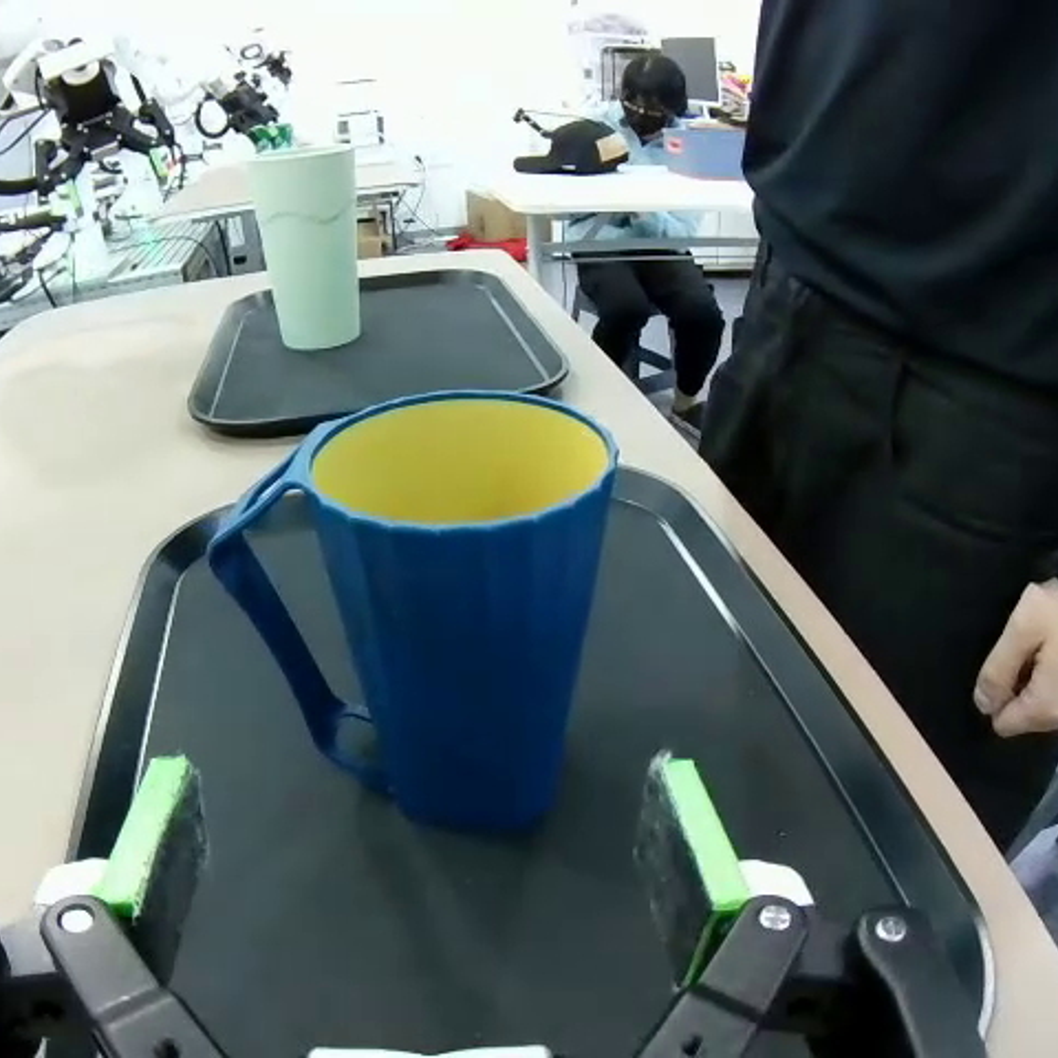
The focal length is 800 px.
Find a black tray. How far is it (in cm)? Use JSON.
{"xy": [437, 329], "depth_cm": 64.9}
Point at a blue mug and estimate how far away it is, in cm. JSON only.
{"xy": [457, 684], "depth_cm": 19.6}
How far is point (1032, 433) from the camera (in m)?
0.333
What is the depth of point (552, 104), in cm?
454.5
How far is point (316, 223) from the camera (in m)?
0.572
